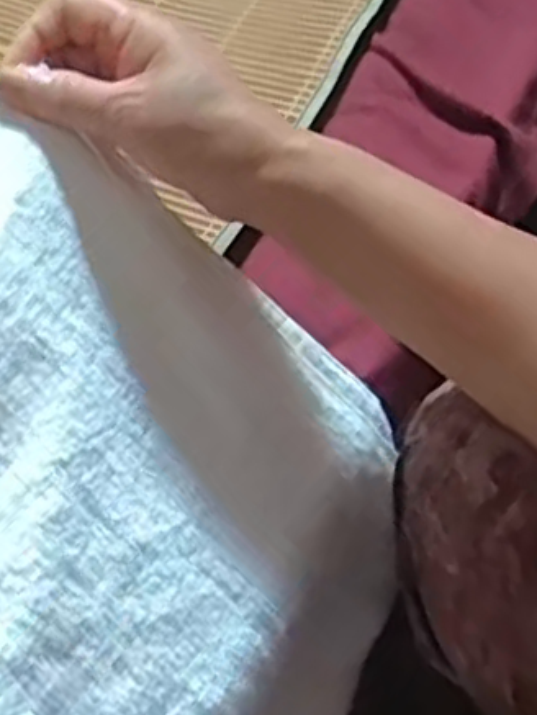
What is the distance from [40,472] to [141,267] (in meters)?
0.10

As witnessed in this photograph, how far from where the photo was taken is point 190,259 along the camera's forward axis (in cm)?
45.3

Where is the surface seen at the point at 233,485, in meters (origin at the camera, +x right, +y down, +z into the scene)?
(-0.016, 0.057, 0.475)

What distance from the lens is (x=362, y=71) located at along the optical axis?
1.978ft

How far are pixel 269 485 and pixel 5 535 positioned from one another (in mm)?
132

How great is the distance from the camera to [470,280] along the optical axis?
40.1 centimetres

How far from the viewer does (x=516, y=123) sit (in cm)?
60.9

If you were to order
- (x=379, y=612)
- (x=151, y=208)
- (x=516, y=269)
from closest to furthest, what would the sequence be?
(x=516, y=269)
(x=151, y=208)
(x=379, y=612)

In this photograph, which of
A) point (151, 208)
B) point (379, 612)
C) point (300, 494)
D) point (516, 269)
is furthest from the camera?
point (379, 612)

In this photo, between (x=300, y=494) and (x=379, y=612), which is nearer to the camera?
(x=300, y=494)

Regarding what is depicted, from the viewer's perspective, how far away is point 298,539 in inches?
19.45

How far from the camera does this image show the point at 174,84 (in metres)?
0.40

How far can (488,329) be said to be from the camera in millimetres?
403

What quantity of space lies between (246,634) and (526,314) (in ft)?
0.62

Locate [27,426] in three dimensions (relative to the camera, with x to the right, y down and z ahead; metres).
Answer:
(-0.095, 0.026, 0.403)

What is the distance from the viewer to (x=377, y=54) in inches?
23.75

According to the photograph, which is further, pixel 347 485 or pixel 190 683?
pixel 347 485

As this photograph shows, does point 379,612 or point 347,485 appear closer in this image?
point 347,485

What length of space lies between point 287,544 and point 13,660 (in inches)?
5.66

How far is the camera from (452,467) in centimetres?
45.5

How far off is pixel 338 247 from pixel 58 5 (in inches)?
6.27

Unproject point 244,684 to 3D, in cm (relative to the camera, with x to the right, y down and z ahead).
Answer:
(-1.0, 14.0, 46.4)

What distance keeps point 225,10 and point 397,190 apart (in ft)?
0.98
